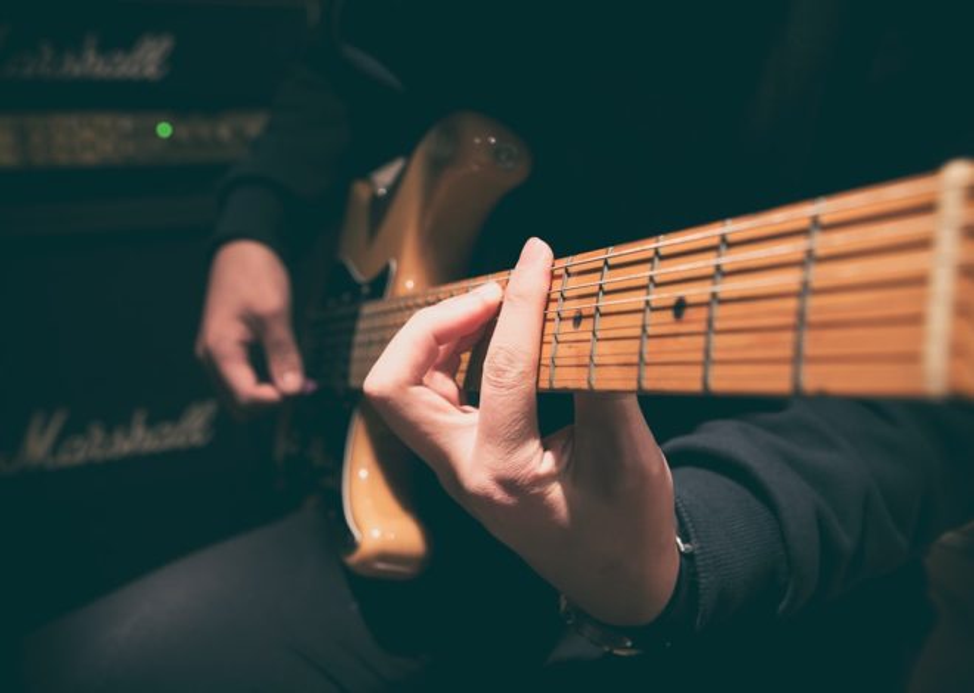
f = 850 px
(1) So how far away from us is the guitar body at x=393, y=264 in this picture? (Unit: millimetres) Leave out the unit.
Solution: 603
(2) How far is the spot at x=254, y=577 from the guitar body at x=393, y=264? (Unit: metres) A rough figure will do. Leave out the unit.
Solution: 0.26
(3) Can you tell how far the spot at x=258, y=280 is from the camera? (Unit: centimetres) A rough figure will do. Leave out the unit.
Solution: 70
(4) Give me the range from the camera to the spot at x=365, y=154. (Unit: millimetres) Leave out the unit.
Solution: 787
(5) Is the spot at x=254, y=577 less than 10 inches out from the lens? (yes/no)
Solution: No
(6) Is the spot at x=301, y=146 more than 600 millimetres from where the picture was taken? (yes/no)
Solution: Yes
